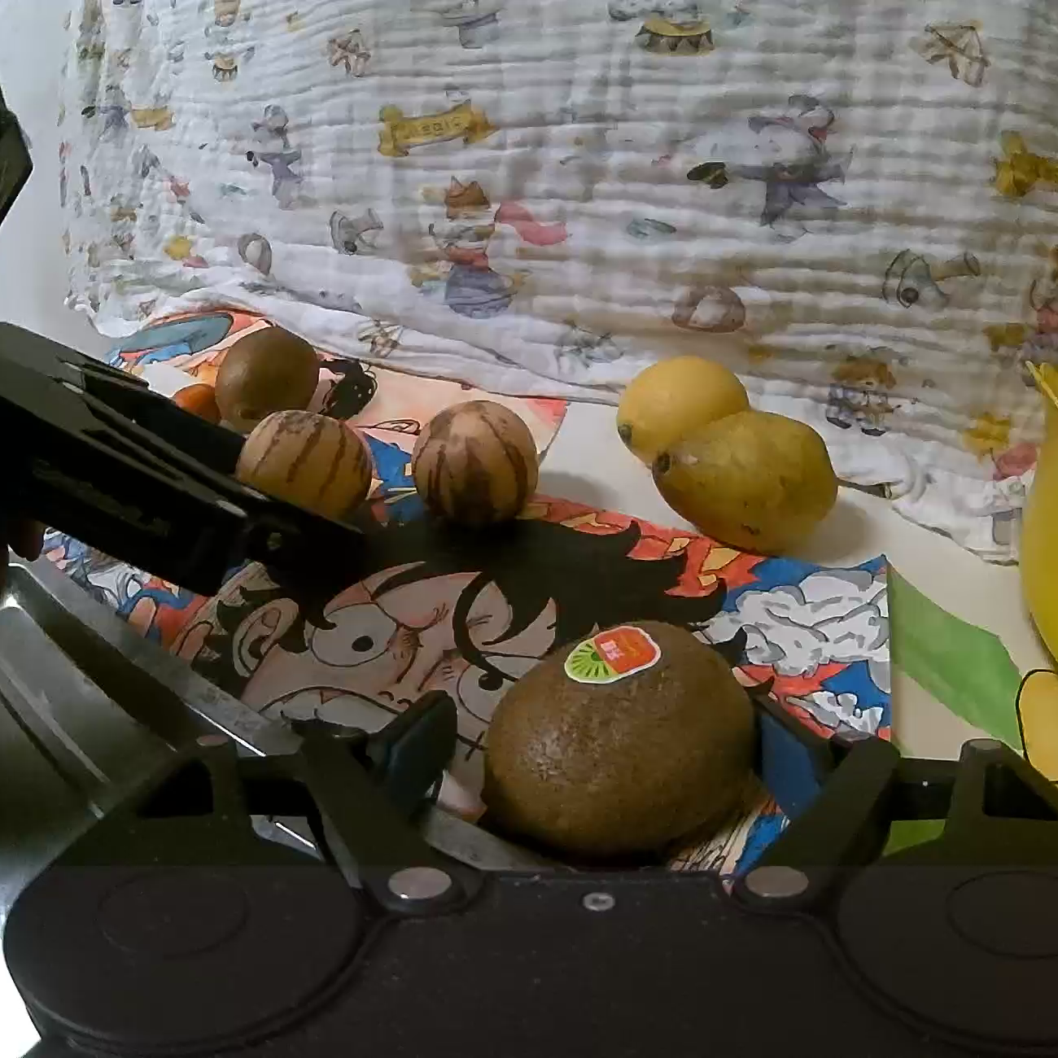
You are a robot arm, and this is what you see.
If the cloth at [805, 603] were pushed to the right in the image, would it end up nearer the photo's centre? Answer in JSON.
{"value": "no"}
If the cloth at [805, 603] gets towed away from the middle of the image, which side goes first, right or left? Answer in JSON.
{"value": "right"}
